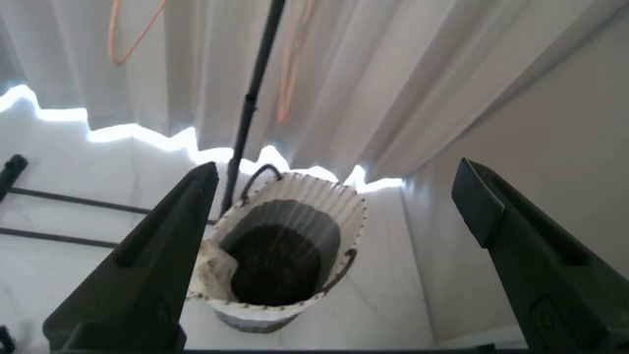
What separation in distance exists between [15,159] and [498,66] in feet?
5.56

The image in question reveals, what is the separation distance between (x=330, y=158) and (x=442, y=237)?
59.2cm

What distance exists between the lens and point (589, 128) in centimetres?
95.7

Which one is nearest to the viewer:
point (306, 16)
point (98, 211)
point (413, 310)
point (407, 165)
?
point (306, 16)

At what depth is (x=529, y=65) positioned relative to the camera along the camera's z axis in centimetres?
108.1

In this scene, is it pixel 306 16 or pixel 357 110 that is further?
pixel 357 110

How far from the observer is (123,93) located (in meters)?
1.17

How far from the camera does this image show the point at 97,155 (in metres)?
1.20

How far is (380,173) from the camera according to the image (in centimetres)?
156.2

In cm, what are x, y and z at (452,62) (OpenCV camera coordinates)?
(47.2, -38.5, 107.4)

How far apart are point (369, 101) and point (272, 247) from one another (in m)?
0.66

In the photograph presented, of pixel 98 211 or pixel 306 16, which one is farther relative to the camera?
pixel 98 211

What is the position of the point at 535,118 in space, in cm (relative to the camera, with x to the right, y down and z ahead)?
(78.3, -20.3, 111.2)

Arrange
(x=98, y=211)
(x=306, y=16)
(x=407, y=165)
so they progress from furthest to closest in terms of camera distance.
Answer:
(x=407, y=165) → (x=98, y=211) → (x=306, y=16)

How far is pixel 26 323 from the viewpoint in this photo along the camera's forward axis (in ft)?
2.89

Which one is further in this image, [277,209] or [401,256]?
[401,256]

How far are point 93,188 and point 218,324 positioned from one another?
0.67m

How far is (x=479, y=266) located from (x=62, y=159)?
1595 millimetres

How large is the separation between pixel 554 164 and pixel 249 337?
1.16 metres

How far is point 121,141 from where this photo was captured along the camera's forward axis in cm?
126.5

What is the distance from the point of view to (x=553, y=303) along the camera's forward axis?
0.13m

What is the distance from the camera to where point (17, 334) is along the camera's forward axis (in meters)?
0.86

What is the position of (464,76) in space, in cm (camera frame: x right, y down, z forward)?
(53.5, -35.3, 112.1)
